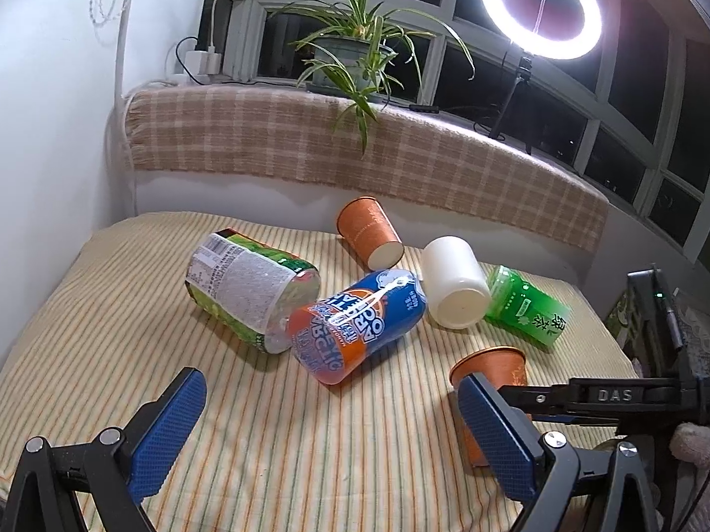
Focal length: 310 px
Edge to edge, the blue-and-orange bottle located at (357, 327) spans 5.5 cm.
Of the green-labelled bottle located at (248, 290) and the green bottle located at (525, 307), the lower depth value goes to the green-labelled bottle.
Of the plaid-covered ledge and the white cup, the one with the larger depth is the plaid-covered ledge.
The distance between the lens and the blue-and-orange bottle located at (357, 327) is 22.5 cm.
